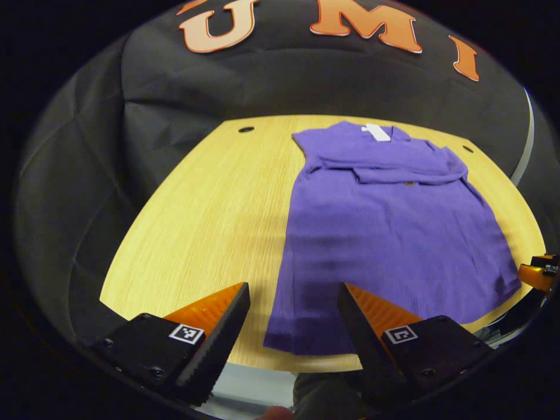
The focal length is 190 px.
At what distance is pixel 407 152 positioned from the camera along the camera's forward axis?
366mm

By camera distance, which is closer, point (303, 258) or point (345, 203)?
point (303, 258)

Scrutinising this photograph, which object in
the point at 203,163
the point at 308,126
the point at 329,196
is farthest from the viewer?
the point at 308,126

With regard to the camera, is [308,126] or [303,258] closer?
[303,258]

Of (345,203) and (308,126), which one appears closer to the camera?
(345,203)

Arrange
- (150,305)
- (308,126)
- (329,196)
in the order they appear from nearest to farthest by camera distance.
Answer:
(150,305)
(329,196)
(308,126)

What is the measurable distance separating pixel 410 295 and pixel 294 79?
0.690 m

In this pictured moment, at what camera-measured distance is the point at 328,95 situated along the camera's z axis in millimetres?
520

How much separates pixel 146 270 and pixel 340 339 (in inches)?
10.96

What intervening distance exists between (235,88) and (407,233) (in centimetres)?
70.2

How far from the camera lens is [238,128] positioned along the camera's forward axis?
1.879 ft

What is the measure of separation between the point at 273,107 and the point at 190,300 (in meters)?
0.696

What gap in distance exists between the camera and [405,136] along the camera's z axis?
45.3 cm

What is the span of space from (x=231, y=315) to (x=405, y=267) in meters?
0.197

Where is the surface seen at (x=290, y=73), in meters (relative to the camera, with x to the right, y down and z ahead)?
(0.025, -0.505, 0.453)

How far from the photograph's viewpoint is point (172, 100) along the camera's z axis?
0.539 meters

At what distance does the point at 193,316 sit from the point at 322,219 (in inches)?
8.24

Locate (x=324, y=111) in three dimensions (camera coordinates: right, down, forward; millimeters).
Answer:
(156, -416, 586)

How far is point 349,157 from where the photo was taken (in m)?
0.362

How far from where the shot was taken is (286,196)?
30.4 cm

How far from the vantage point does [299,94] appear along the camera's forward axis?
0.533m

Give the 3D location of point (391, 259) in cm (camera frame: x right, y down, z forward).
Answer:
(13.4, 6.8, 18.8)

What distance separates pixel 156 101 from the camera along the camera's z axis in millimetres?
522
